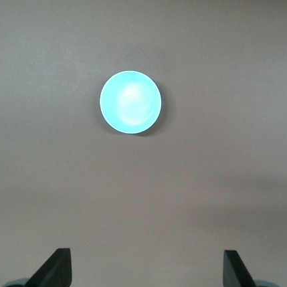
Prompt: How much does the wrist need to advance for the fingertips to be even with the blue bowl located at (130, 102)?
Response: 389 mm forward.

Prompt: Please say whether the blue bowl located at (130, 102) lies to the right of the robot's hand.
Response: No

